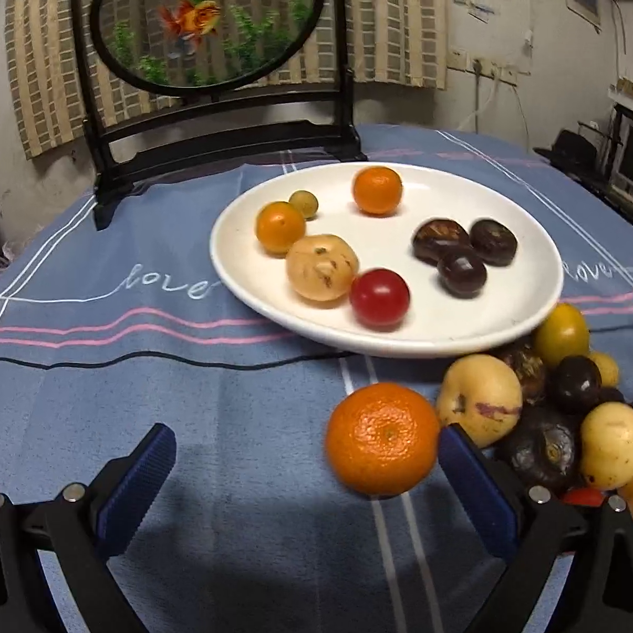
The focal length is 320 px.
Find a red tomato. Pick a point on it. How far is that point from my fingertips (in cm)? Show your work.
Where the fingertips would meet: at (303, 417), depth: about 13.1 cm
Red tomato: at (378, 292), depth: about 16.0 cm
Ahead = object depth - fingertip depth = 16.0 - 13.1 = 2.9 cm
Right of the fingertips: about 3.8 cm
Down from the fingertips: about -5.5 cm
Straight-line distance = sqrt(ahead^2 + right^2 + down^2) = sqrt(2.9^2 + 3.8^2 + (-5.5)^2) = 7.3 cm
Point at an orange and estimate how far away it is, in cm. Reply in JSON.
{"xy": [381, 439], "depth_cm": 10.5}
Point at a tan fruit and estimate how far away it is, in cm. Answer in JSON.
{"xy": [480, 397], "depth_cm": 11.2}
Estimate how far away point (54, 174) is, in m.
0.84
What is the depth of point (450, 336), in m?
0.17
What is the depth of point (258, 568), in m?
0.10
